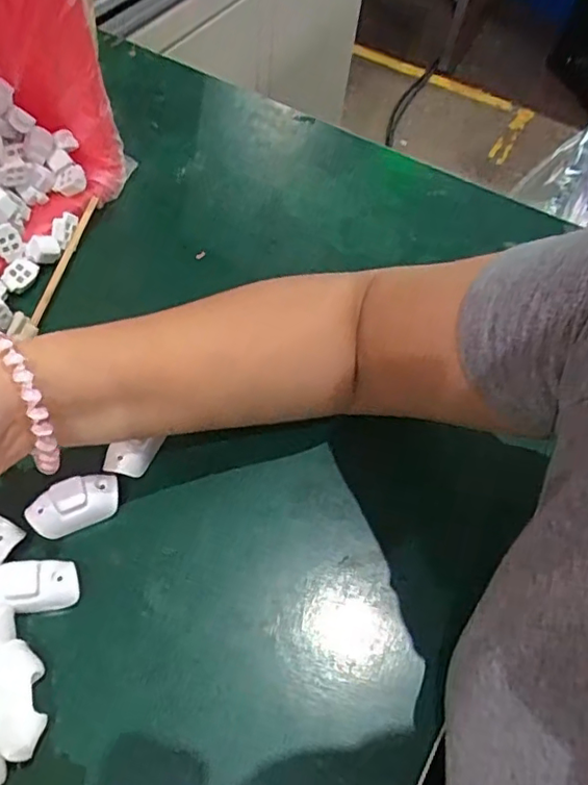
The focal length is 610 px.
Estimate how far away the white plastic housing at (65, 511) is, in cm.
35.1
